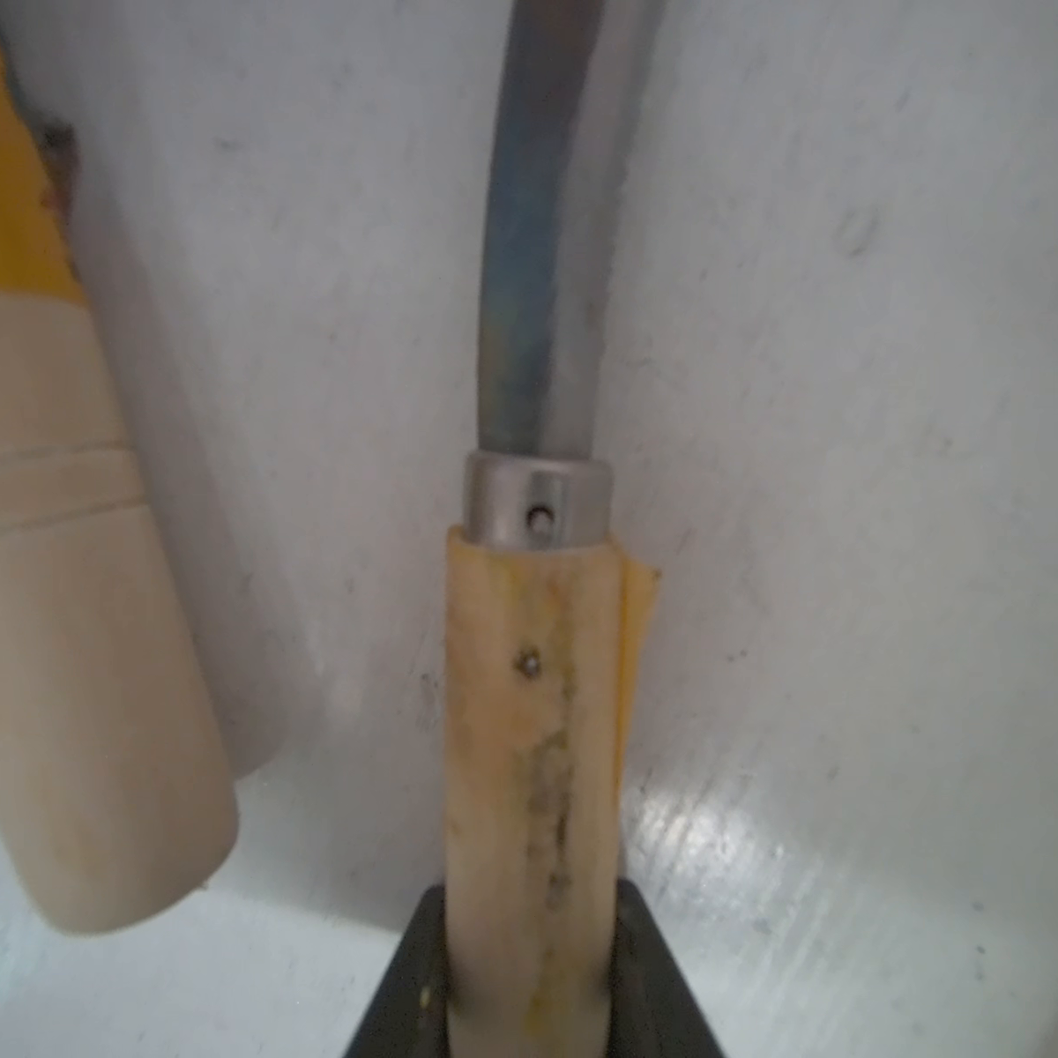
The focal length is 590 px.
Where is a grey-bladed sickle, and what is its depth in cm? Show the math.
Position in the image: (579, 46)
Opposite edges: (483, 264), (608, 276)
Span in pixels = √((608 - 483)² + (276 - 264)²) = 126 px
Real span ≈ 1.3 cm
Distance from the camera = focal length × real span / span in pixels = 590 × 1.3 / 126 = 6.1 cm
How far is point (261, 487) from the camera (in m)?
0.077
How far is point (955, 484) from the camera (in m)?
0.076
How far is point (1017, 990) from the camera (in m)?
0.096
